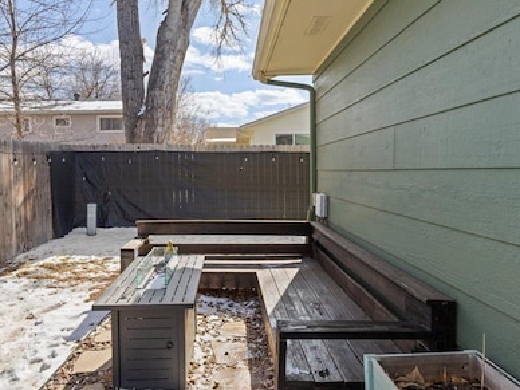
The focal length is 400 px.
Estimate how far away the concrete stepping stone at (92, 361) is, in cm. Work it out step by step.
Endpoints: (73, 363), (111, 359)
Actual size ~ 23.3 cm
Size in pixels = sqrt((111 - 73)**2 + (363 - 359)**2) = 38 px
Depth = focal length * actual size / size in pixels = 400 * 23.3 / 38 = 245.3 cm
